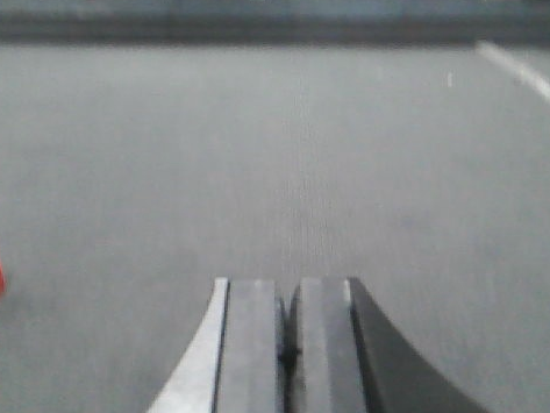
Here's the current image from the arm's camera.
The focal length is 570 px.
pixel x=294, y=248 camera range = 41.0 cm.
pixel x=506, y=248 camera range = 40.9 cm.
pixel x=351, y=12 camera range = 93.3 cm.
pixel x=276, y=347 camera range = 9.4 cm.
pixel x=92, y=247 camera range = 41.4 cm.
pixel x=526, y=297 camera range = 36.0 cm.
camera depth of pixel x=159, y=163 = 54.2 cm.
